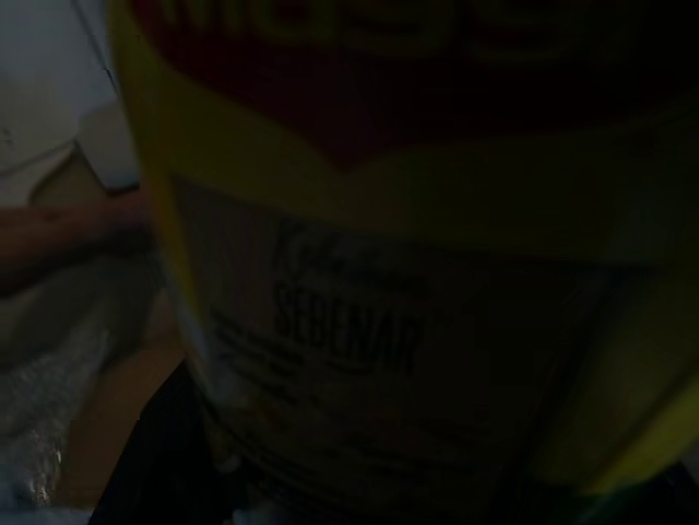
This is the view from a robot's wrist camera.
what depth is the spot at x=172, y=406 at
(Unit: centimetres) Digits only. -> 6.8
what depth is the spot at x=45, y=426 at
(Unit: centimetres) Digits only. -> 33.7
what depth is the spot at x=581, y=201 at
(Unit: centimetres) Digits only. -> 4.5
